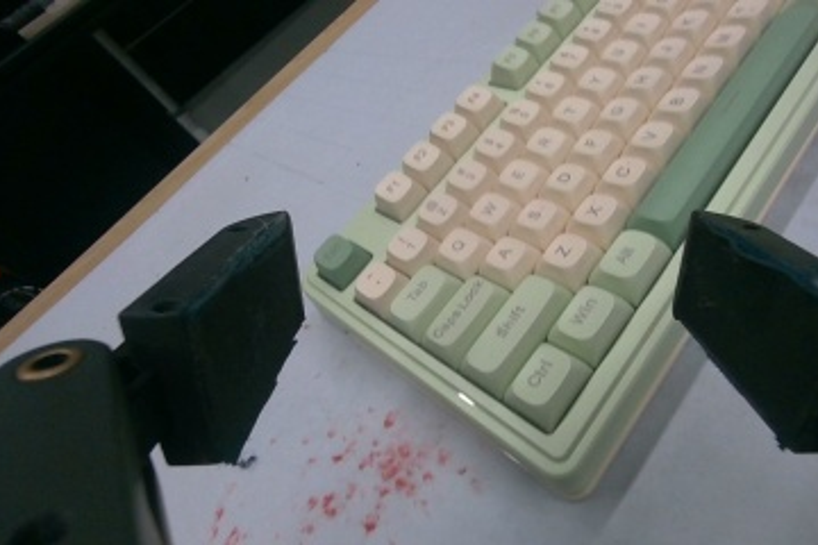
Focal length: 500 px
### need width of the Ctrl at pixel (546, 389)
1.6 cm

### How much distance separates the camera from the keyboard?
18.8 cm

